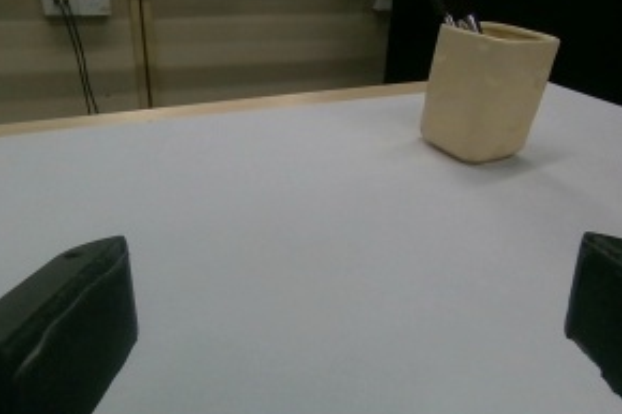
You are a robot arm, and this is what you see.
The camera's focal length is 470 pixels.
(1) camera to the cup at pixel (487, 93) distance pls
(in cm) Reply in plain English.
Solution: Relative to the camera, the cup at pixel (487, 93) sits at a depth of 38.2 centimetres.
(2) How wide is the cup at pixel (487, 93), so I know how far to open the claw (cm)? Reply in plain English.
Solution: Edge to edge, the cup at pixel (487, 93) spans 9.9 centimetres.
